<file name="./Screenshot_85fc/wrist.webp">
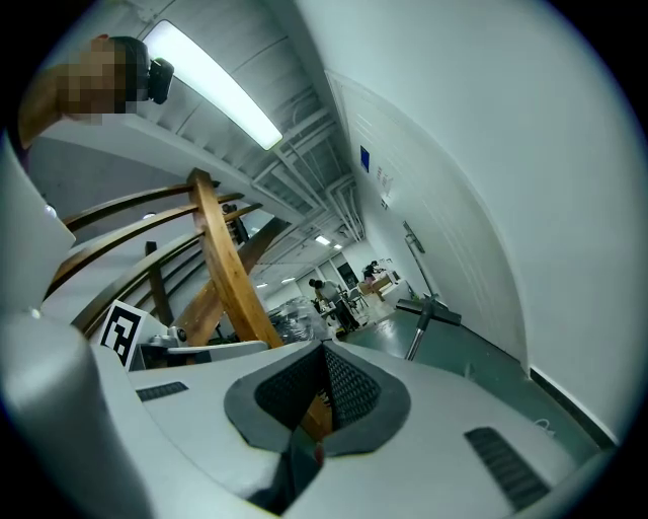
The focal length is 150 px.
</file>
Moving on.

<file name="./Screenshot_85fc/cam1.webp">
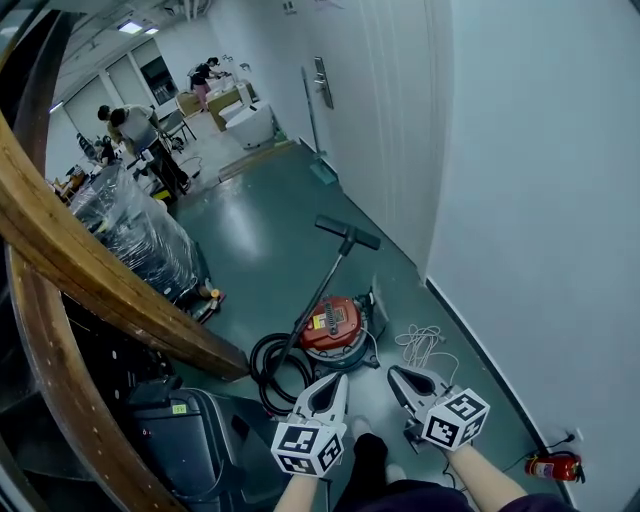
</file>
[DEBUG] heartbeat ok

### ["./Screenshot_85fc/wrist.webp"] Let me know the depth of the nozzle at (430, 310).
50 cm

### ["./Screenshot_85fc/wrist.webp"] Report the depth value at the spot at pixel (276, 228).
217 cm

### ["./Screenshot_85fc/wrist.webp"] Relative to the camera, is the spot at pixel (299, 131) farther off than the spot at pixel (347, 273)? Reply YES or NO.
NO

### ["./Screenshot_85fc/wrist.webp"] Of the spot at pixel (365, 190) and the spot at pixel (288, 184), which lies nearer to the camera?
the spot at pixel (288, 184)

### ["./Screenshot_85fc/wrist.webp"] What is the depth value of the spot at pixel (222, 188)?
132 cm

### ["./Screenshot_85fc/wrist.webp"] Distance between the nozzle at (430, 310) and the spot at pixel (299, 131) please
168 cm

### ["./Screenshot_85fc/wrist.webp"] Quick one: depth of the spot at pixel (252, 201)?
176 cm

